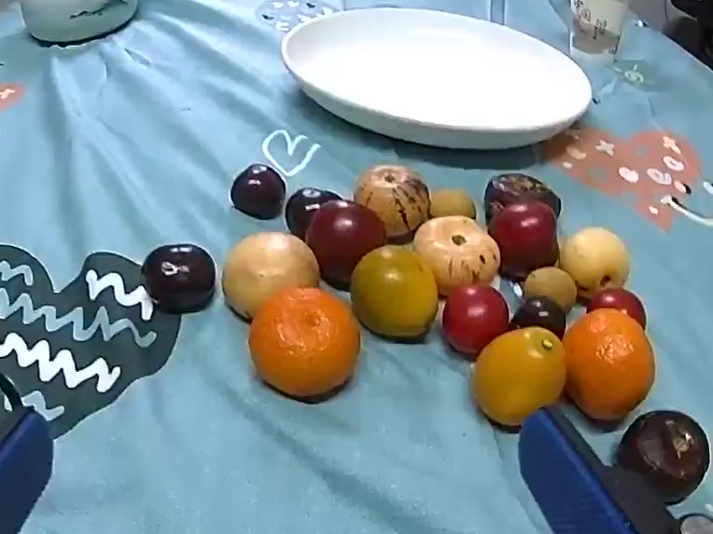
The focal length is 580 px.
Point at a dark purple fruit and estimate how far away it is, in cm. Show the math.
Pixel: (177, 270)
Opposite edges: (143, 278), (216, 278)
Size in the image = 216 - 143 = 73 px
Real size: about 3.5 cm
Distance = focal length * real size / size in the image = 580 * 3.5 / 73 = 27.8 cm
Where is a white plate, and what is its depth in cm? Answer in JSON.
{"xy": [405, 73], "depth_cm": 47.6}
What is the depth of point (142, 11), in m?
0.63
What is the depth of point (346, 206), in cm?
28.1
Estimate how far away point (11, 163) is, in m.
0.38
